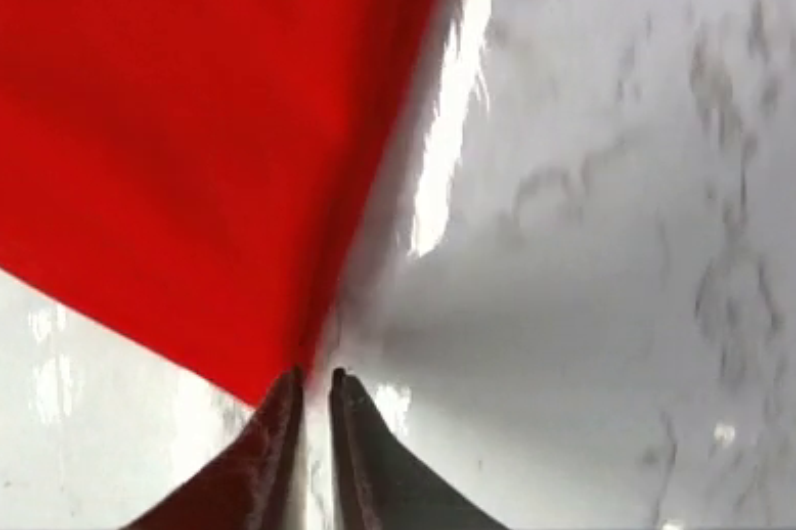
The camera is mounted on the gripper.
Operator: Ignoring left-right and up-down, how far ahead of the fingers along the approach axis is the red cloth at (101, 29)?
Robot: Approximately 57 millimetres.
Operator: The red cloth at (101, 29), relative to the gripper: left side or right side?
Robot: Left for the red cloth at (101, 29).
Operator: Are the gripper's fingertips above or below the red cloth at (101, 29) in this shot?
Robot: In the shot, the gripper's fingertips are below the red cloth at (101, 29).
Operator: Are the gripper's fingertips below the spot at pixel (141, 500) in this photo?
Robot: No.
